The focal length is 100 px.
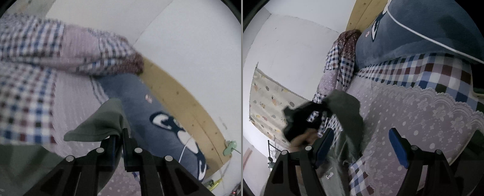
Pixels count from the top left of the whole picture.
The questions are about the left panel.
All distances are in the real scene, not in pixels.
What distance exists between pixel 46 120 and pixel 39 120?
0.095ft

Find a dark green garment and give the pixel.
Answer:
(101,123)

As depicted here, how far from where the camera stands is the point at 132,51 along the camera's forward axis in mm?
679

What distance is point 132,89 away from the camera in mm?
643

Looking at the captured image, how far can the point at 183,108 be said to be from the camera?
1.953ft

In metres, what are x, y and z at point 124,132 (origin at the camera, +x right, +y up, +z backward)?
(0.005, -0.038, -0.104)

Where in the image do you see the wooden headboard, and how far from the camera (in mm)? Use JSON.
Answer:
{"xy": [183, 104], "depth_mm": 599}

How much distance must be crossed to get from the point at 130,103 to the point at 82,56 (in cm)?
38.7

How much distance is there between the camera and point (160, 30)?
2.890 ft

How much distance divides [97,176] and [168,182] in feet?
0.158

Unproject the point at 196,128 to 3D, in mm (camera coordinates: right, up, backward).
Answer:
(519, -194, -496)

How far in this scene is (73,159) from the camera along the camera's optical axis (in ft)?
0.190

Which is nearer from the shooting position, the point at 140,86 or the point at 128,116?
the point at 128,116

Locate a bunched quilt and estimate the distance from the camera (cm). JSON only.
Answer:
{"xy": [82, 51], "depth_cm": 47.3}

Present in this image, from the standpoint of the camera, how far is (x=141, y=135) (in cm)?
42.0

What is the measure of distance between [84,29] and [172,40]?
812 millimetres

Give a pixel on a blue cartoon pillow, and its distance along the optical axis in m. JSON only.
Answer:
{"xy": [151, 110], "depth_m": 0.514}

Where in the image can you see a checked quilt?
[24,94]

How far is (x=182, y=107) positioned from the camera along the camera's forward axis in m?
0.603

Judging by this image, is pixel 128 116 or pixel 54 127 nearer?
pixel 54 127

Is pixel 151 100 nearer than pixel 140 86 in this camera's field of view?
Yes

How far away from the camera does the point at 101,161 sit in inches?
2.47
